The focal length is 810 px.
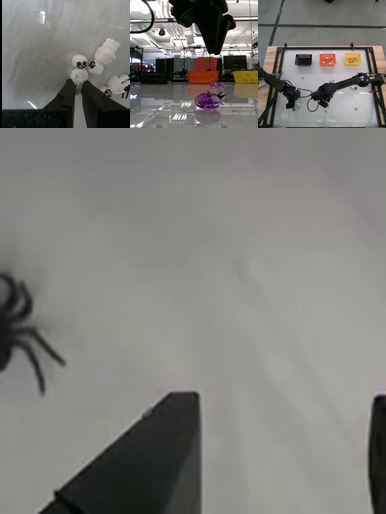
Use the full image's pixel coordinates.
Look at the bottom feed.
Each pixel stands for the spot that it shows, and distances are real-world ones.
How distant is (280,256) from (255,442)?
0.159 feet

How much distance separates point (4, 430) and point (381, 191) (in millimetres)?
104

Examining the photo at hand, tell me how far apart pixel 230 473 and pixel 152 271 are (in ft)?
0.185

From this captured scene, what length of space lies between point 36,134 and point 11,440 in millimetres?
74

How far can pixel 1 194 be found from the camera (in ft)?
0.565

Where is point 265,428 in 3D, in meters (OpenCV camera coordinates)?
(0.018, 0.026, 0.197)

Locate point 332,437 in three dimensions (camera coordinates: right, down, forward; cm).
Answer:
(3.4, 2.9, 19.9)

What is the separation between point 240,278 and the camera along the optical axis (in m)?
0.181

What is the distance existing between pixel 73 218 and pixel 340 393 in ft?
0.244

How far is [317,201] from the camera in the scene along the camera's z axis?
0.570 ft

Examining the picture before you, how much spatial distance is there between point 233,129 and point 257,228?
0.022m

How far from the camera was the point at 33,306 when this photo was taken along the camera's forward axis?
0.601ft

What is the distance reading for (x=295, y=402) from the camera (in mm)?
194

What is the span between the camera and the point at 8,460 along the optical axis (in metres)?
0.200

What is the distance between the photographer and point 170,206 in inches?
6.83

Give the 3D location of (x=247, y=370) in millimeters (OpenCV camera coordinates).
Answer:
(13, 12, 190)

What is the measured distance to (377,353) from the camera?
0.189 m

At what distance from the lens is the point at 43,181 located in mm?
171
